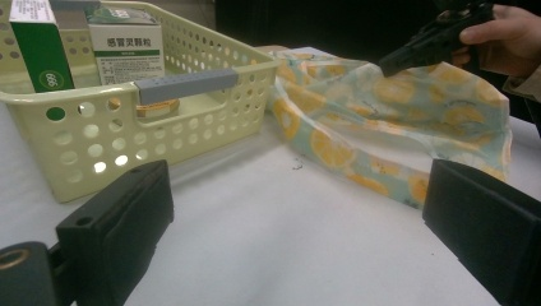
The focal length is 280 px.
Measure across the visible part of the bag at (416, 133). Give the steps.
True size ≈ 24.1 cm
Edge pixels: (278, 123), (511, 141)
Apparent size = √((511 − 278)² + (141 − 123)²) = 234 px
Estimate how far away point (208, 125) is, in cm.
24.4
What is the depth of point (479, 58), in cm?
34.8
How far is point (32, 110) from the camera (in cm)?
14.6
